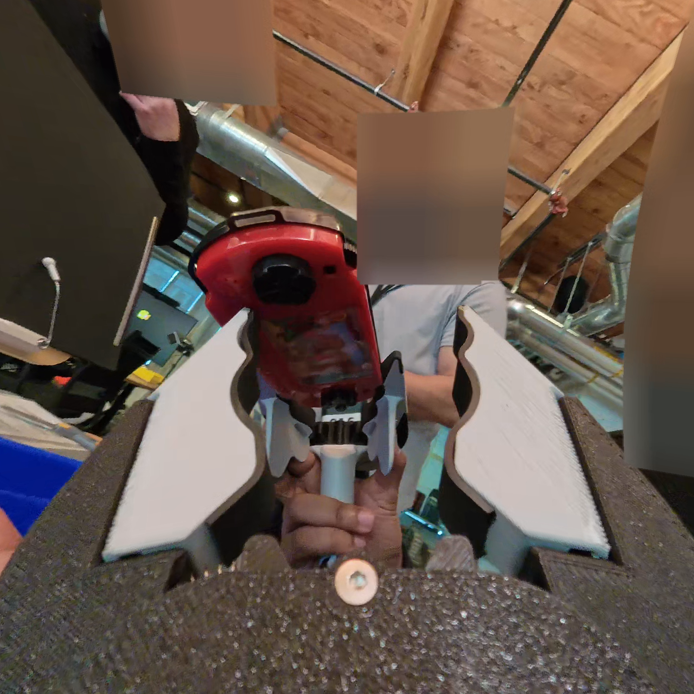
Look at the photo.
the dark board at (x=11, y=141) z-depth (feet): 1.2
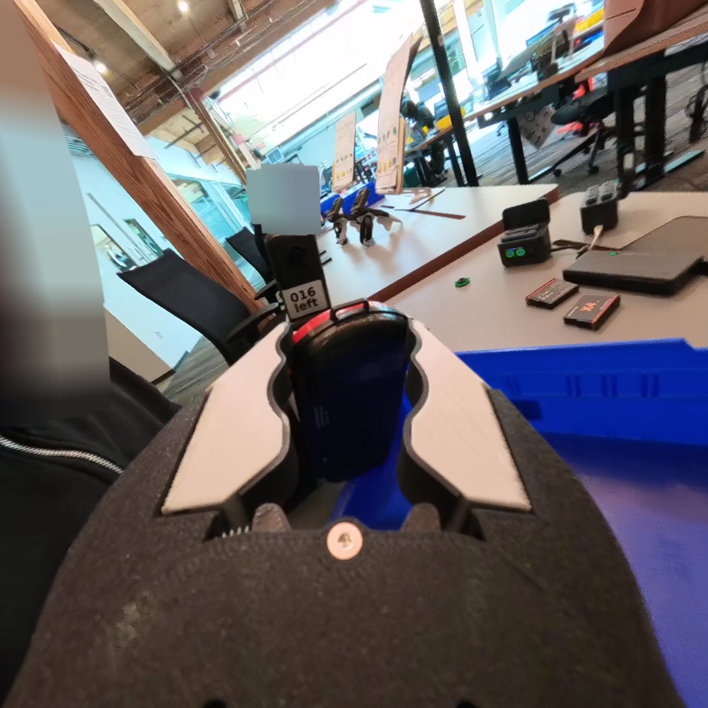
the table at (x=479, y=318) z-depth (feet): 1.6
